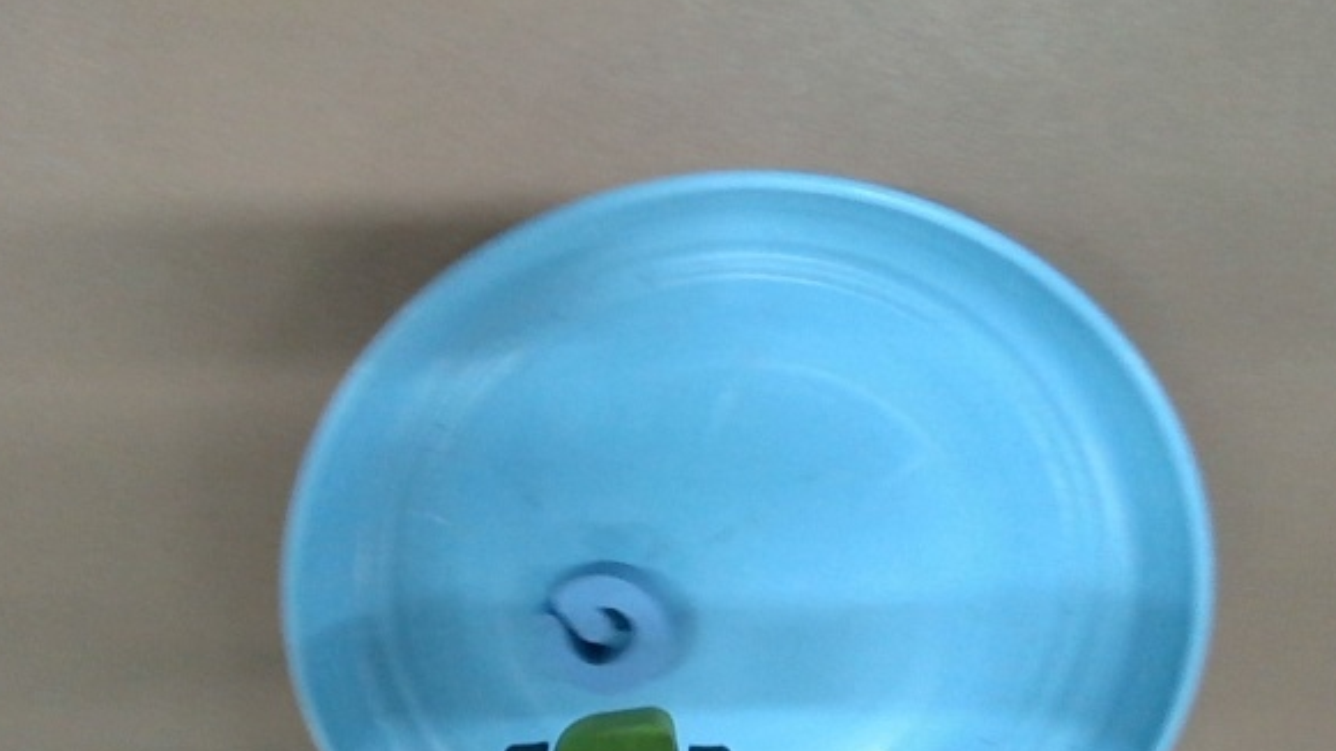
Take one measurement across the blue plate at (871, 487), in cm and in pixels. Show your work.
Actual size ≈ 18.7 cm
Edges: (301, 480), (1211, 572)
Size in the image = √((1211 − 301)² + (572 − 480)²) = 915 px
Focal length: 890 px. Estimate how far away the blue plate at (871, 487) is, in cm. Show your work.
Distance from the camera = focal length × actual size / size in the image = 890 × 18.7 / 915 = 18.2 cm
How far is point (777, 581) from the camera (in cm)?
20.9
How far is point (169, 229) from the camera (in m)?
0.188
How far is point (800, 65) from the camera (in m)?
0.176
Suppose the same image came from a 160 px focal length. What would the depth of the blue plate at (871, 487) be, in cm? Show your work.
Distance from the camera = focal length × actual size / size in the image = 160 × 18.7 / 915 = 3.3 cm
